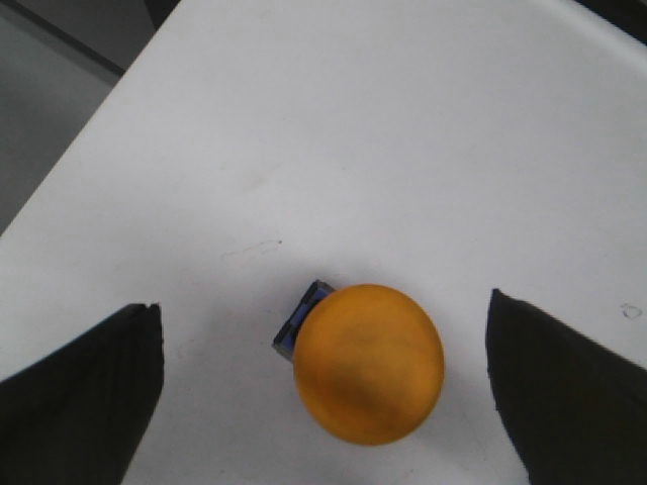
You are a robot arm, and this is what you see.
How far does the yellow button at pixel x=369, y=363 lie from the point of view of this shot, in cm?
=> 12.3 cm
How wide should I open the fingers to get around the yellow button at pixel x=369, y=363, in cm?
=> 3.8 cm
